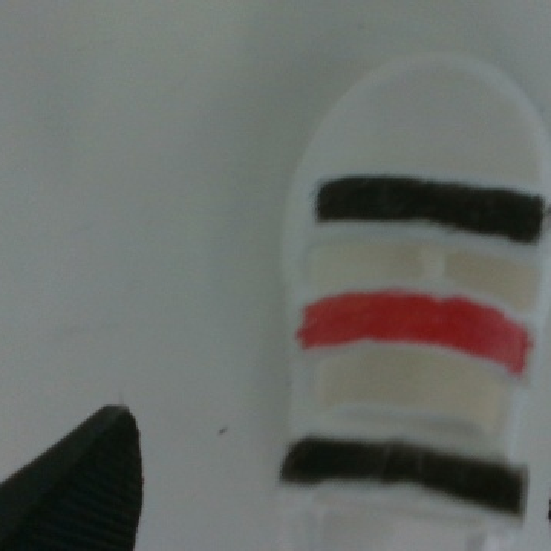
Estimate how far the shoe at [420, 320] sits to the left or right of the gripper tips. Measured left/right from the fingertips, the shoe at [420, 320] sits 0.5 inches right.
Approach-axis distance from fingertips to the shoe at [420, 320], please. The approach-axis offset between the TCP and the shoe at [420, 320] is 0.5 inches.
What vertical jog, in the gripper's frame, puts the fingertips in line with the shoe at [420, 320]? The gripper-frame vertical offset from the gripper line to the shoe at [420, 320] comes out to 0.8 inches up.
